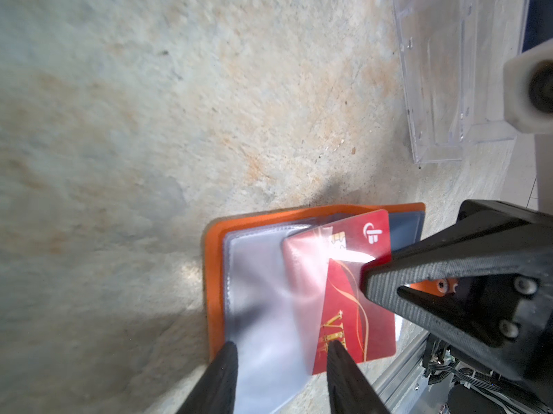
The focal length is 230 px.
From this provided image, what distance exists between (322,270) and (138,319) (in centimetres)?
7.8

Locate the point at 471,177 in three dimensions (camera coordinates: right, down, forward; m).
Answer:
(0.277, -0.039, 0.324)

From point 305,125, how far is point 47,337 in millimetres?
110

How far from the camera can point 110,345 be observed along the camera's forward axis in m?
0.071

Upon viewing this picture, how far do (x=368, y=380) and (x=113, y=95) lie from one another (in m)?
0.283

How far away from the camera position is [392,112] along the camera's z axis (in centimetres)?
15.3

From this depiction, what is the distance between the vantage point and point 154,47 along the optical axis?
67 mm

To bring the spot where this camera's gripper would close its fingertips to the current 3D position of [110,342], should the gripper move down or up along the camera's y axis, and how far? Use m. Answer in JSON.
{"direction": "up", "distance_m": 0.016}

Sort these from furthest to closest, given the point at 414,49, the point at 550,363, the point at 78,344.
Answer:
1. the point at 414,49
2. the point at 550,363
3. the point at 78,344

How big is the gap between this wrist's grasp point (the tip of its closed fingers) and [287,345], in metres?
0.024

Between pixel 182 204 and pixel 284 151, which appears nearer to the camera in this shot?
pixel 182 204

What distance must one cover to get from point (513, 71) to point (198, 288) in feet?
0.523

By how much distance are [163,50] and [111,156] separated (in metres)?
0.031

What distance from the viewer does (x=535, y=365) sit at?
0.323 feet

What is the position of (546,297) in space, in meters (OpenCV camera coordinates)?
(0.113, 0.035, 0.092)

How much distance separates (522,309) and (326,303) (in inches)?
3.36

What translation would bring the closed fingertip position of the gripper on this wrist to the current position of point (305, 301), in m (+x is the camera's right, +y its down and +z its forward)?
(0.013, -0.012, 0.022)

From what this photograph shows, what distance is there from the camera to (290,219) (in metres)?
0.108

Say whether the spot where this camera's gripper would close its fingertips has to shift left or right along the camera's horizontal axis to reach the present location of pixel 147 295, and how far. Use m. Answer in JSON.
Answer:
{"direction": "left", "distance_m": 0.044}

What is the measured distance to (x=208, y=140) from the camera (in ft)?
0.263

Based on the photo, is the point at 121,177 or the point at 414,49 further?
the point at 414,49

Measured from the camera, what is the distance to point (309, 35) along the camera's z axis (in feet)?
0.325

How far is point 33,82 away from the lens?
0.176 ft

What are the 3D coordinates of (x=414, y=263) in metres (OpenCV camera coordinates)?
(0.067, 0.026, 0.108)

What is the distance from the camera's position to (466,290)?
0.123 meters

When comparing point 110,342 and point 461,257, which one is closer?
point 110,342

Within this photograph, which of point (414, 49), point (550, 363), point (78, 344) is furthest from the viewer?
point (414, 49)
